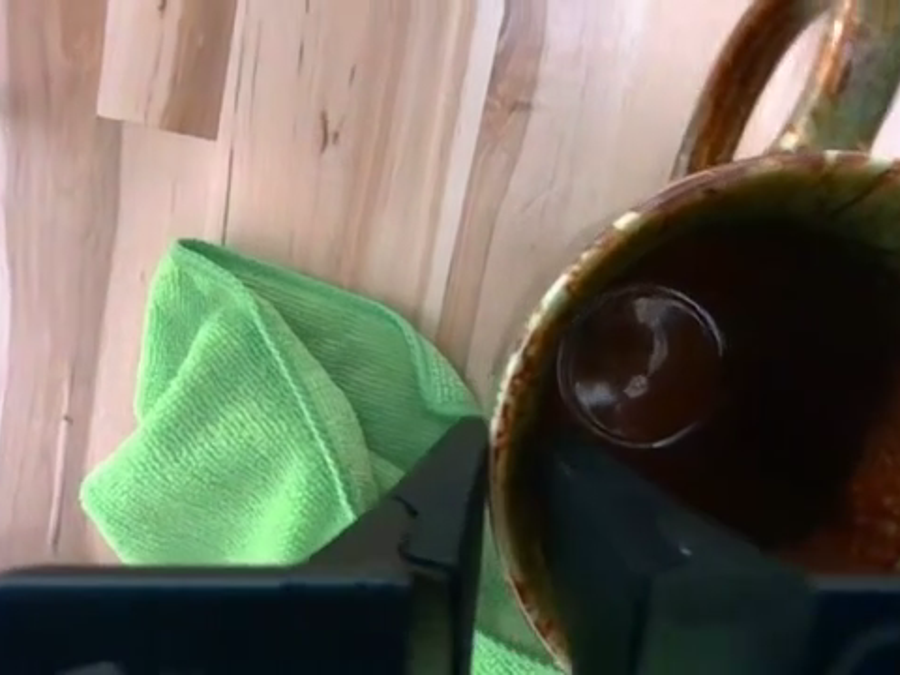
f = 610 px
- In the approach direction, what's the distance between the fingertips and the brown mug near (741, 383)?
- 0.043 m
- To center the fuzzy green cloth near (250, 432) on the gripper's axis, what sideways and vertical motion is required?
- left 0.075 m, then down 0.032 m
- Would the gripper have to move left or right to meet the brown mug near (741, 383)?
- right
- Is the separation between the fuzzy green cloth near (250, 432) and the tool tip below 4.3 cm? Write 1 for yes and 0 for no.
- 0
